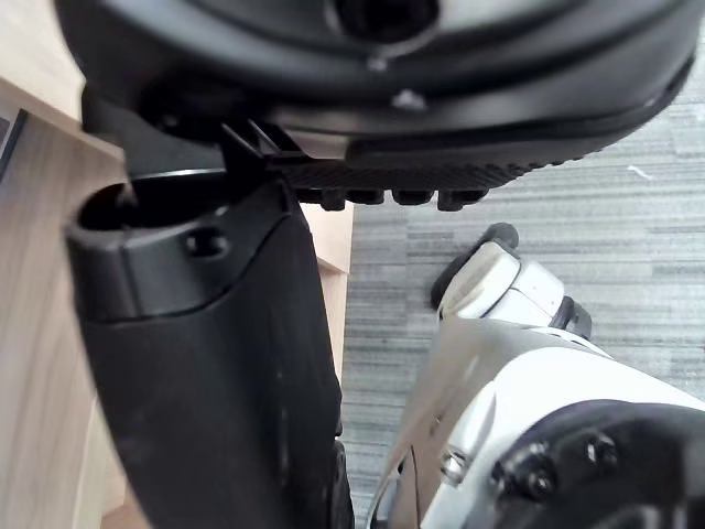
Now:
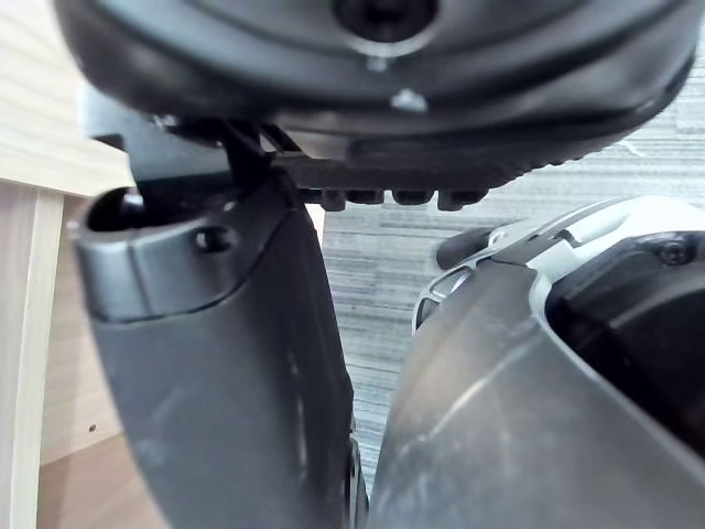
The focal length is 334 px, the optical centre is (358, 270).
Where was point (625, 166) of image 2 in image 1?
[636, 188]
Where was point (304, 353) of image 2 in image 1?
on the gripper
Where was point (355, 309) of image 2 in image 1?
[386, 342]
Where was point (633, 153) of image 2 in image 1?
[642, 176]
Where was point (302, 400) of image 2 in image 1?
on the gripper
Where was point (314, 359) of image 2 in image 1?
on the gripper
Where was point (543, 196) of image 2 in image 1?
[565, 219]
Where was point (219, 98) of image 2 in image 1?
on the gripper
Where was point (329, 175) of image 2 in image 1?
on the gripper
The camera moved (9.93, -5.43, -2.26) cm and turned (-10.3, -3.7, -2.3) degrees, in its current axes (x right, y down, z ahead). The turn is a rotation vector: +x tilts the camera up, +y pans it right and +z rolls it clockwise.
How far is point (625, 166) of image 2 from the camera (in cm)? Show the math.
Match in image 1: (636, 188)
Lens distortion: small
With the camera's turn undone = (636, 188) rotated by (10.3, 3.7, 2.3) degrees = (699, 127)
Parallax in x = 699 - 625 = 74 px
Pixels from centre = 699 - 358 = 341 px
Depth = (focal length * move right - pixels from centre * move ahead) / parallax = (334 * 9.93 - 341 * (-2.26)) / 74 = (3316.62 - (-770.66)) / 74 = 4087.28 / 74 = 55.2 cm
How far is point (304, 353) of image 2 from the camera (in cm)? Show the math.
Match in image 1: it moves with the camera, so can't triangulate
Depth by eye ~ 6.4 cm
